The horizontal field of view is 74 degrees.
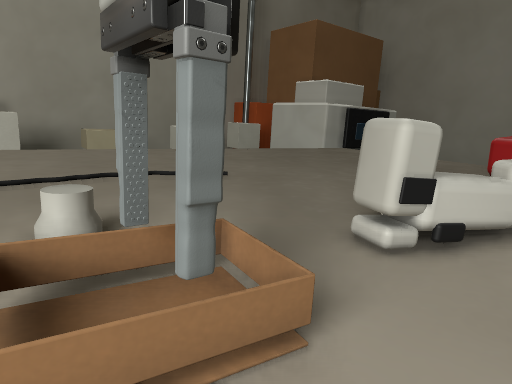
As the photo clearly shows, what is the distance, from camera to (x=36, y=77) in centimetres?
212.9

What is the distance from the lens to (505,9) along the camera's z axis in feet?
8.89

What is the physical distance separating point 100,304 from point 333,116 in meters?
2.26

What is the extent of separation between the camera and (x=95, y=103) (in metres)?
2.36

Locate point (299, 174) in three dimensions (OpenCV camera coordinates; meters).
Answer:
(0.121, -0.049, 0.951)

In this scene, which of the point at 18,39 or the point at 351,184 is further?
the point at 18,39

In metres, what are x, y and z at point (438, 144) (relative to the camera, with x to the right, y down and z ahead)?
(0.204, -0.053, 0.382)

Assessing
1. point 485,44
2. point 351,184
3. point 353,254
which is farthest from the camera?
point 485,44

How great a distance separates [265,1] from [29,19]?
184.3 centimetres

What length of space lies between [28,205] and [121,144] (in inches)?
14.96

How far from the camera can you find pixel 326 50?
2711 millimetres

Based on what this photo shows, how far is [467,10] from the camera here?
2.92 meters

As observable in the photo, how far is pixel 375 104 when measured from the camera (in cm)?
322.9

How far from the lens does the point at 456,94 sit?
119.82 inches

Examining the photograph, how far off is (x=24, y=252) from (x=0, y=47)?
7.796 ft

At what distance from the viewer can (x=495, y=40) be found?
9.118ft

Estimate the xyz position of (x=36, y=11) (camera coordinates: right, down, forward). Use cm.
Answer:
(-132.3, -108.8, 206.5)

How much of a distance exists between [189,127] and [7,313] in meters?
0.20

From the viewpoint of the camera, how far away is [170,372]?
18.9 cm

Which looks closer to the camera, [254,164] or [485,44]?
[254,164]

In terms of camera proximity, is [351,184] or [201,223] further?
[351,184]

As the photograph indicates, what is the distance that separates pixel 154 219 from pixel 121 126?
272 mm

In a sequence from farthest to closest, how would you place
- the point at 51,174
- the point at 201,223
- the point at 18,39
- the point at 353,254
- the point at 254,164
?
the point at 18,39
the point at 254,164
the point at 51,174
the point at 353,254
the point at 201,223
